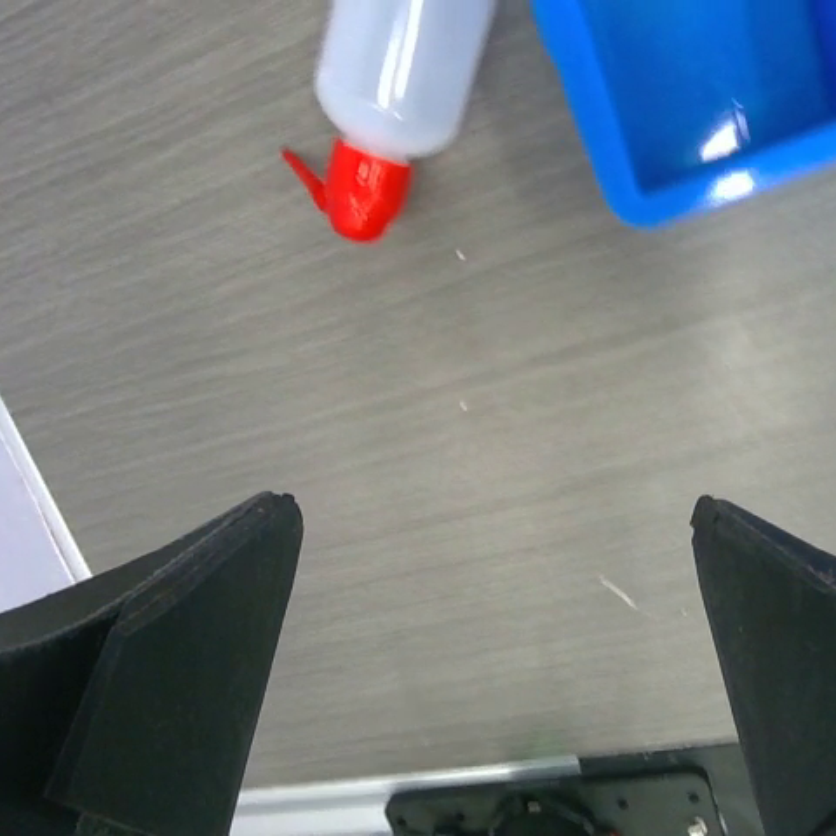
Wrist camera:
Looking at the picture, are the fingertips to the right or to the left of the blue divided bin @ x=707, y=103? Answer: Left.
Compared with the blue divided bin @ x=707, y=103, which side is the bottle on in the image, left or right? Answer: Left.
